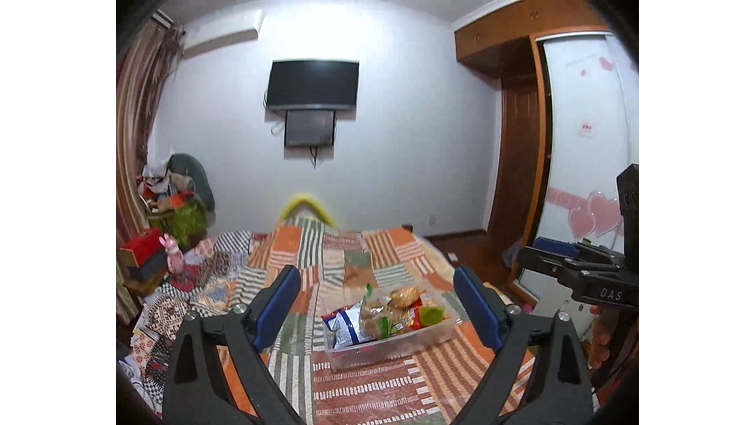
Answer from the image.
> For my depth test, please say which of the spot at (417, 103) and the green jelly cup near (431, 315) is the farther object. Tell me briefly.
The spot at (417, 103), by depth.
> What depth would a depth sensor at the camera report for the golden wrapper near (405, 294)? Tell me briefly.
0.38 m from the camera.
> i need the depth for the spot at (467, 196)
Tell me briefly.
2.16 m from the camera.
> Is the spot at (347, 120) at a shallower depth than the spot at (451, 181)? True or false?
true
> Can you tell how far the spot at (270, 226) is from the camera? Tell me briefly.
Around 1.59 m.
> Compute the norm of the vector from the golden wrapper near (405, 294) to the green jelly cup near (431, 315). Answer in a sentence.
I'd say 0.07 m.
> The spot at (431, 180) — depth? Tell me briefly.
Approximately 1.95 m.
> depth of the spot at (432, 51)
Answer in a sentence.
Its depth is about 1.51 m.
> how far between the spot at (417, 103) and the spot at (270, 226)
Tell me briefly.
roughly 1.74 m
